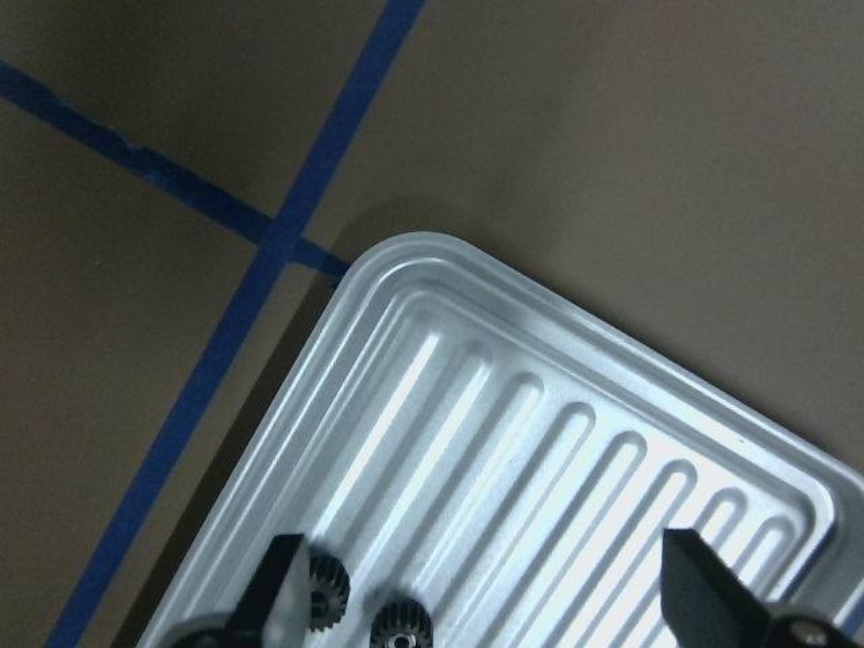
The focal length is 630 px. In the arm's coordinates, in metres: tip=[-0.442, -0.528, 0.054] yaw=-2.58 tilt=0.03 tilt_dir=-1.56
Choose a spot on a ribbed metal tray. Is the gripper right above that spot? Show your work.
Ribbed metal tray: at (493, 455)
Going straight down, the gripper lands at: (468, 480)
Offset right in the image ≈ 0.009 m
Offset up in the image ≈ 0.009 m
Image right, in the arm's axes = (cos(yaw), sin(yaw)) = (cos(-2.58), sin(-2.58)) = (-0.846, -0.533)
Image up, in the arm's axes = (-sin(yaw), cos(yaw)) = (0.533, -0.846)
Move = offset right × image right + offset up × image up = 0.009 × (-0.846, -0.533) + 0.009 × (0.533, -0.846) = (-0.003, -0.012) m
Goal = tip + move = (-0.442, -0.528) + (-0.003, -0.012) = (-0.445, -0.540) m
Distance to move = √((-0.003)² + (-0.012)²) = 0.012 m
Lined up (within 0.02 m)? 0.012 < 0.02, so yes
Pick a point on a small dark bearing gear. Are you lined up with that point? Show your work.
Small dark bearing gear: at (402, 624)
Going straight down, the gripper lands at: (468, 480)
Offset right in the image ≈ -0.023 m
Offset up in the image ≈ -0.046 m
Image right, in the arm's axes = (cos(yaw), sin(yaw)) = (cos(-2.58), sin(-2.58)) = (-0.846, -0.533)
Image up, in the arm's axes = (-sin(yaw), cos(yaw)) = (0.533, -0.846)
Move = offset right × image right + offset up × image up = -0.023 × (-0.846, -0.533) + (-0.046) × (0.533, -0.846) = (-0.005, 0.051) m
Goal = tip + move = (-0.442, -0.528) + (-0.005, 0.051) = (-0.447, -0.477) m
Distance to move = √((-0.005)² + 0.051²) = 0.051 m
Lined up (within 0.02 m)? 0.051 ≥ 0.02, so no
